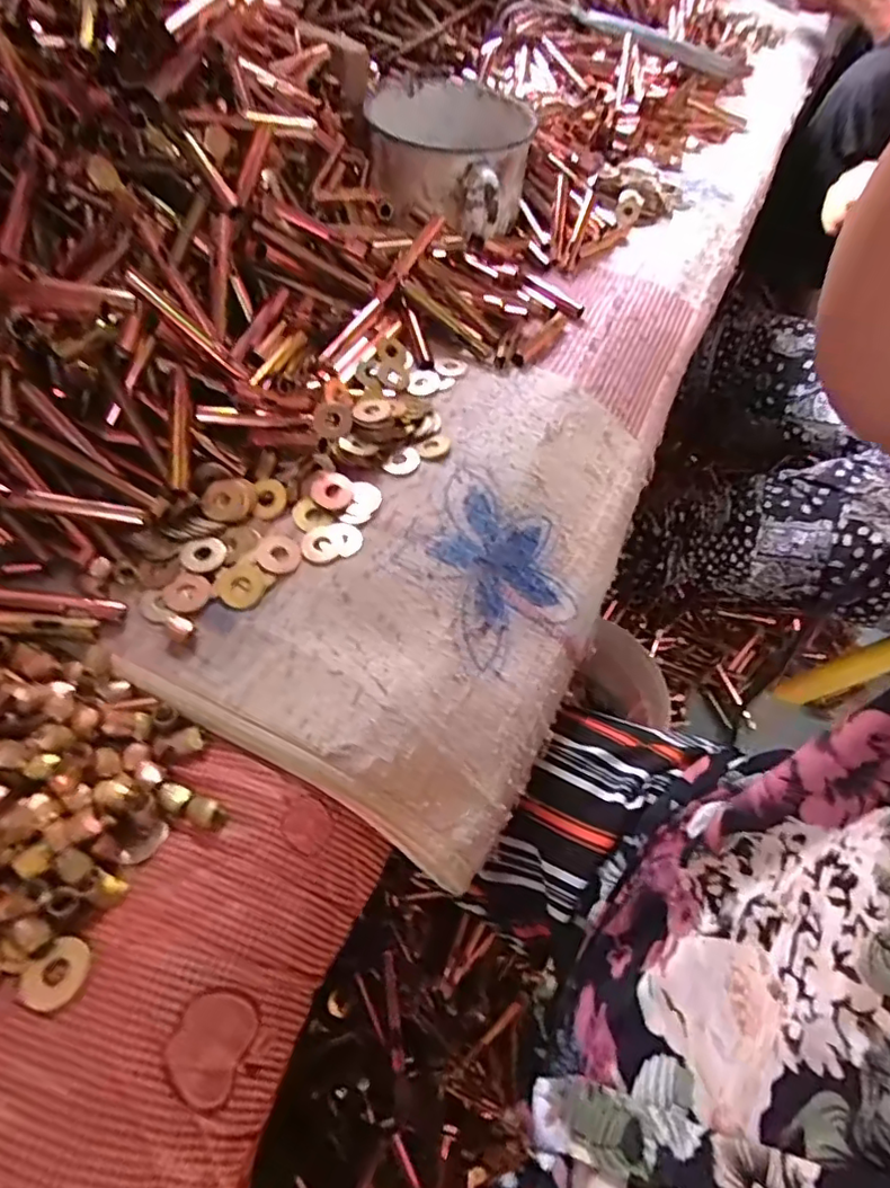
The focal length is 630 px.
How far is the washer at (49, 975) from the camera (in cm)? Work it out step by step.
Edge pixels: (21, 1004), (89, 946)
Actual size ≈ 3.5 cm
Apparent size = √((89 - 21)² + (1004 - 946)²) = 89 px
Depth = focal length · actual size / apparent size = 630 · 3.5 / 89 = 24.8 cm
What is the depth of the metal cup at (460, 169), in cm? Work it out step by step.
Edge pixels: (365, 122), (537, 122)
Actual size ≈ 15.2 cm
Apparent size = 537 - 365 = 172 px
Depth = focal length · actual size / apparent size = 630 · 15.2 / 172 = 55.7 cm
